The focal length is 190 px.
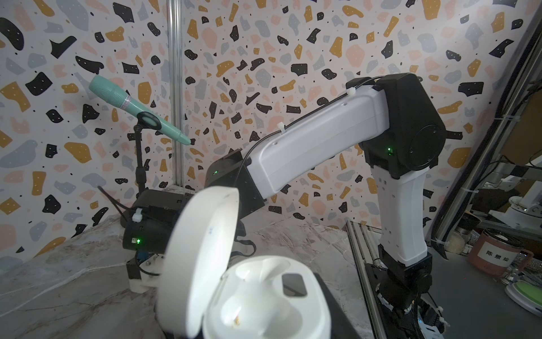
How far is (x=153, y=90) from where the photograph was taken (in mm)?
639

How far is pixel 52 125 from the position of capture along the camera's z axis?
40.8cm

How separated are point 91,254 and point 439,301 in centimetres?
83.1

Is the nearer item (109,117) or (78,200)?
(78,200)

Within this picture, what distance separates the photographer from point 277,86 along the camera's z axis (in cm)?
66.9

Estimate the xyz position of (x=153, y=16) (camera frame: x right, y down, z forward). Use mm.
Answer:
(-350, -465, 580)

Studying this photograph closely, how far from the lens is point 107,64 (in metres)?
0.489

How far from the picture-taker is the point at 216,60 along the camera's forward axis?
680 millimetres

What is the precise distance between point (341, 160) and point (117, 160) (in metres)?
0.733

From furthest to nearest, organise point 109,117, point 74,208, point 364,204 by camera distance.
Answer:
1. point 364,204
2. point 109,117
3. point 74,208

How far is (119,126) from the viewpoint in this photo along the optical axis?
552mm

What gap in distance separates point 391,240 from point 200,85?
750mm

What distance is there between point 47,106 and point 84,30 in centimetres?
18.2

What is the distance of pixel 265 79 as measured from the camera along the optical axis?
670 mm

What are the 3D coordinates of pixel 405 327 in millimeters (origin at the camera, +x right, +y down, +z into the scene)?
(274, 274, 373)

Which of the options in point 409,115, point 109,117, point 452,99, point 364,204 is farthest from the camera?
point 364,204

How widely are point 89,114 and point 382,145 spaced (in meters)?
0.650

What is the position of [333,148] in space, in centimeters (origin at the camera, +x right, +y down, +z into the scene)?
(8.2, -3.5, 23.5)

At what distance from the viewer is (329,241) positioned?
0.611 m

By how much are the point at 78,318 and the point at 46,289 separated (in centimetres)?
10.2

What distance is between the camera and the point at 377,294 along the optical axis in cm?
44.3

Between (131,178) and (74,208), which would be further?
(131,178)

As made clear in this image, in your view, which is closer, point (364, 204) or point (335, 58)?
point (335, 58)
